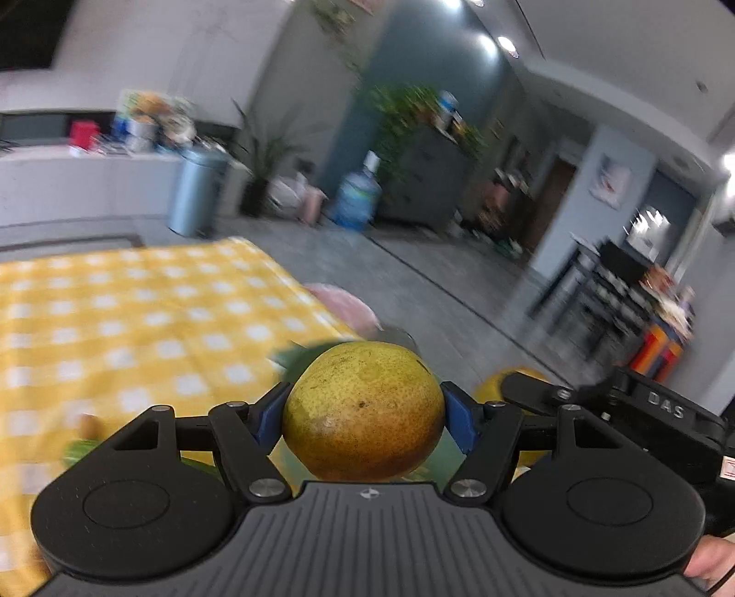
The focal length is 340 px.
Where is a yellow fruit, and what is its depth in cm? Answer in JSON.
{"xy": [363, 415], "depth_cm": 10.7}
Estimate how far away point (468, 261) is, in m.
3.09
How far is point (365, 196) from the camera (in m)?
2.31
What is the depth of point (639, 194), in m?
3.01
